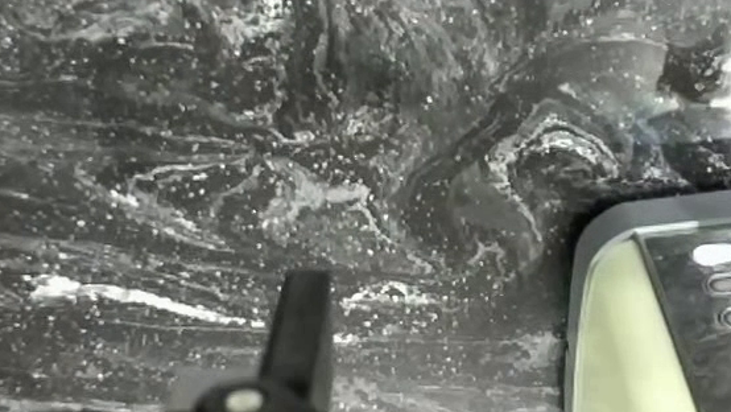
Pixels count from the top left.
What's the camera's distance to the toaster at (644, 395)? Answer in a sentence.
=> Its depth is about 33.1 cm.
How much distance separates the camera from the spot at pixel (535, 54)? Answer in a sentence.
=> It's roughly 35.9 cm from the lens.
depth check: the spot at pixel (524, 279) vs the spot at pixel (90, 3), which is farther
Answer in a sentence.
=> The spot at pixel (524, 279) is more distant.
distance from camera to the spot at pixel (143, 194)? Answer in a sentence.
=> The camera is 39.5 cm from the spot at pixel (143, 194).
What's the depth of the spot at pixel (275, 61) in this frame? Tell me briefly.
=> 36.1 cm, roughly.
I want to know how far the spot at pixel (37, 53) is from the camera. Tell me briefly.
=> Depth: 35.9 cm.
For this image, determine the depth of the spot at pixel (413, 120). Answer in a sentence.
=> That's 37.5 cm.
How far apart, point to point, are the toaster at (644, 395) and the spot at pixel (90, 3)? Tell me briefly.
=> Close to 23.9 cm.
